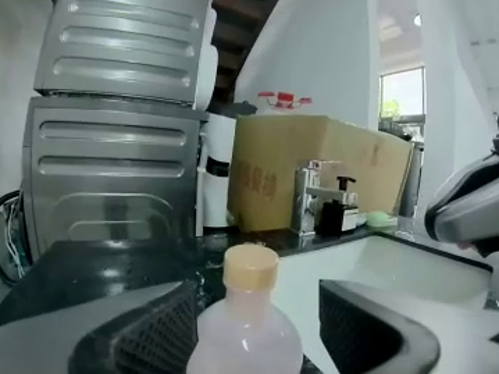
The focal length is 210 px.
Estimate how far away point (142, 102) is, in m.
0.520
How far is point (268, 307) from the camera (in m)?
0.123
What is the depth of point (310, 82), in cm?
131.7
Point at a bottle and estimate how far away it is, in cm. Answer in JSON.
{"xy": [242, 360], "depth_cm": 11.0}
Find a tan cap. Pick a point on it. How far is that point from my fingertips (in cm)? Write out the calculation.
Where the fingertips would meet: pixel (278, 277), depth ~ 11.0 cm
Tan cap: pixel (250, 267), depth ~ 11.3 cm
Forward = object depth - fingertip depth = 11.3 - 11.0 = 0.3 cm
Right of the fingertips ~ -1.5 cm
Down from the fingertips ~ -0.4 cm
Total distance = sqrt(forward**2 + right**2 + down**2) = sqrt(0.3**2 + (-1.5)**2 + (-0.4)**2) = 1.6 cm
